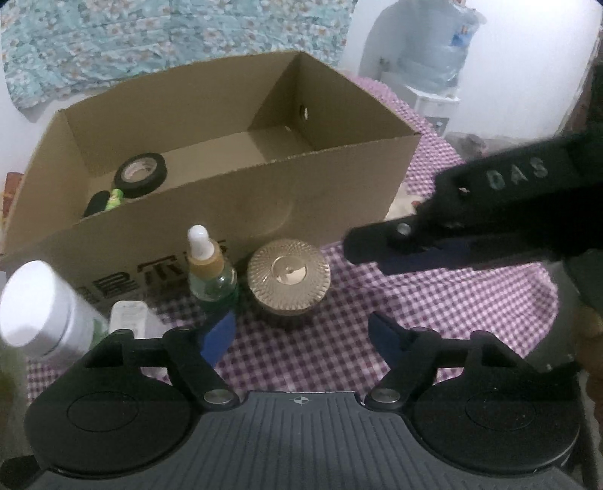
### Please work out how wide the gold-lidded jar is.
5.2 cm.

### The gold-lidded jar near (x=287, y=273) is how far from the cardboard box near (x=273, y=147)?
19.4 cm.

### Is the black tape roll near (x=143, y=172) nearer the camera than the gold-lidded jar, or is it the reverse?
The gold-lidded jar.

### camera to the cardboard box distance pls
31.7 cm.

